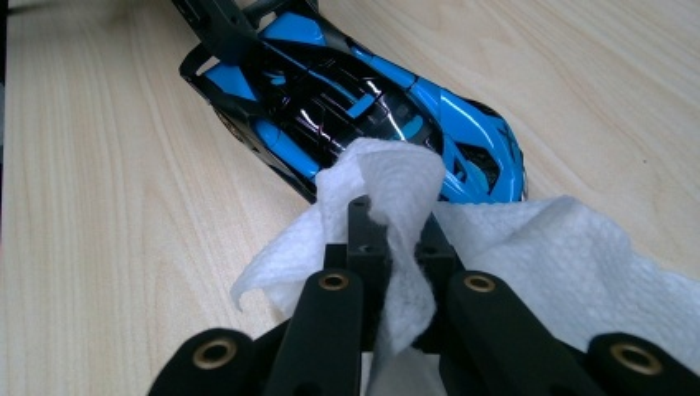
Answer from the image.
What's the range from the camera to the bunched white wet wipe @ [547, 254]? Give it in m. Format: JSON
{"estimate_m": 0.094}

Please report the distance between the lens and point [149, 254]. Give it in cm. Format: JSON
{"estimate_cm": 14.9}

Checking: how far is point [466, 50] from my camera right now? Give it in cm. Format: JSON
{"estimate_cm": 18.1}

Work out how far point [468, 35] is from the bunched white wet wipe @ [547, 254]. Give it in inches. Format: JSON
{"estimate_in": 5.3}

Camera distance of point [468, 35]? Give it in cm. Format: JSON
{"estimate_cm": 18.5}

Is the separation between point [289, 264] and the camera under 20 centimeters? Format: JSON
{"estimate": true}

